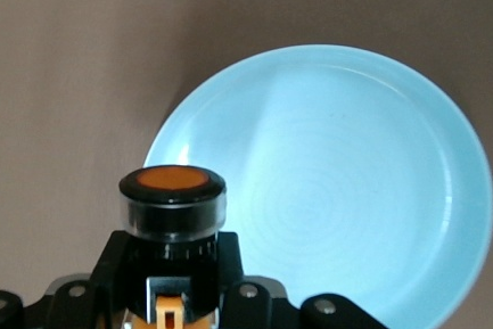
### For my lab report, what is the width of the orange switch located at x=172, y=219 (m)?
Something like 0.031 meters.

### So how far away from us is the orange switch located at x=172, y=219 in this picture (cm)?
I'd say 12.9 centimeters.

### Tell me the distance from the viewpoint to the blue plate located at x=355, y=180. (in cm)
The depth is 23.7 centimeters.

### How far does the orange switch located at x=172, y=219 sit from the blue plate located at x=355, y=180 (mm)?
I'd say 142 millimeters.

